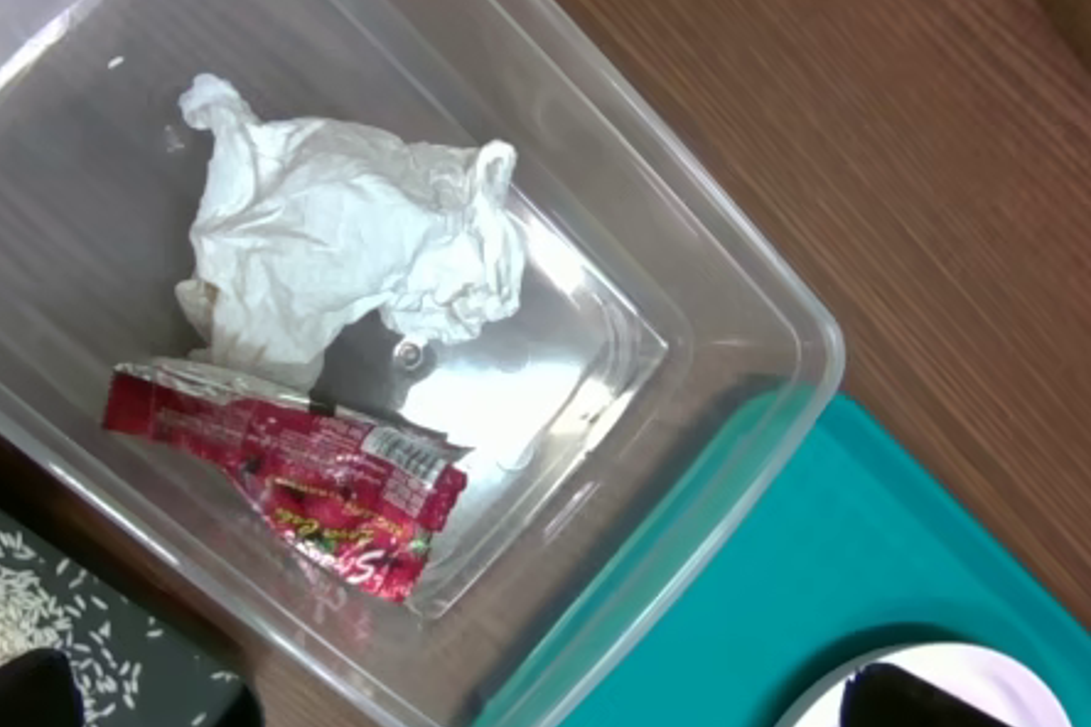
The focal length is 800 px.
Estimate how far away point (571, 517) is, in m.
0.350
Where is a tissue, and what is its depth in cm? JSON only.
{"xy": [355, 224], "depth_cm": 25.1}
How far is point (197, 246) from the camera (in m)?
0.267
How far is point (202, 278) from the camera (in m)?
0.270
